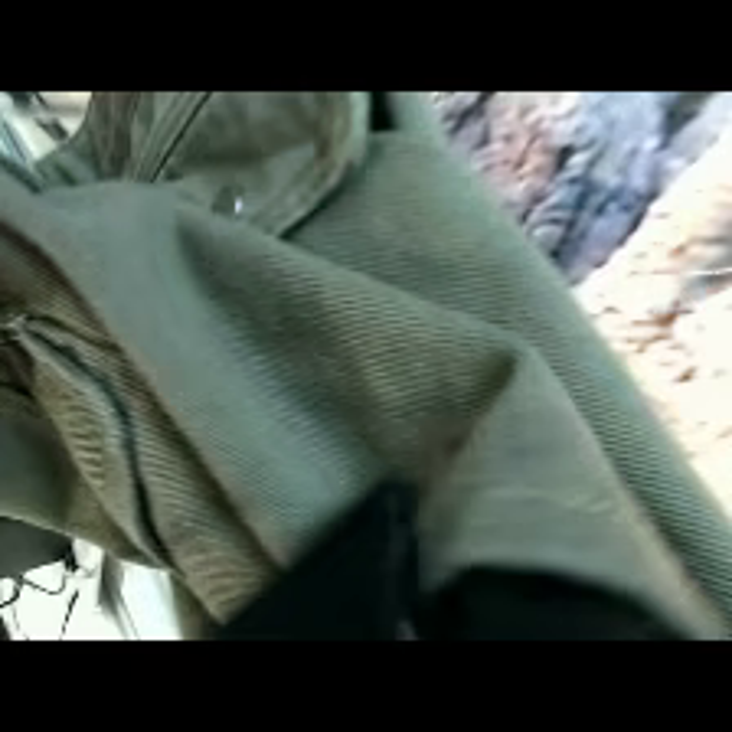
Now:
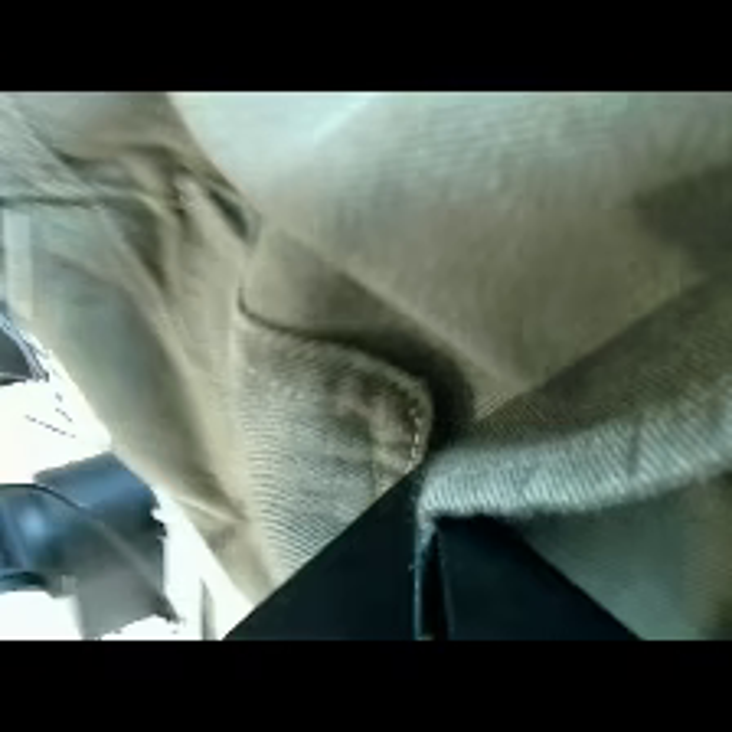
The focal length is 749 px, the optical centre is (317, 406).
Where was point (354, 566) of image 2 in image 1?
on the gripper
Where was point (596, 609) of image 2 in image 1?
on the gripper
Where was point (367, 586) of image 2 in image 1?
on the gripper
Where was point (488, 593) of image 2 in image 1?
on the gripper
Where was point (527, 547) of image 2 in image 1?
on the gripper
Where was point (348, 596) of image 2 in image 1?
on the gripper
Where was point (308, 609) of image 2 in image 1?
on the gripper
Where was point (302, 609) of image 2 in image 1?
on the gripper
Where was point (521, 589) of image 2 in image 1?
on the gripper
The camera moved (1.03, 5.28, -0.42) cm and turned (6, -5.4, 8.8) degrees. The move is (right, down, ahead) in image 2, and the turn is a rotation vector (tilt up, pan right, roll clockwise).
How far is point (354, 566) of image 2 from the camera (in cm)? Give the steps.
Same point in image 1: it moves with the camera, so can't triangulate
Depth by eye ≈ 11.5 cm
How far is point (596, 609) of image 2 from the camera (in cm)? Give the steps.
Same point in image 1: it moves with the camera, so can't triangulate
Depth by eye ≈ 10.3 cm
